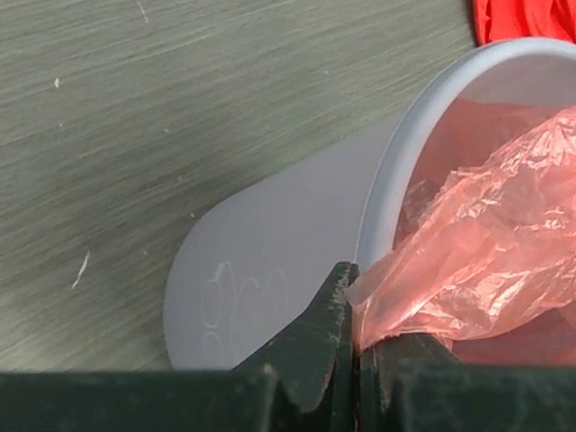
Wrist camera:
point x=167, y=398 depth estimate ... 0.034 m
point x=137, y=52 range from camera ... 0.431 m
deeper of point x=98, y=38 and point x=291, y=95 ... Point x=291, y=95
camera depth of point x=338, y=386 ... 0.079 m
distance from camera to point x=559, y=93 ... 0.272 m
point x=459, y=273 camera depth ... 0.127 m
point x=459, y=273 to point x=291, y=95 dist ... 0.382 m
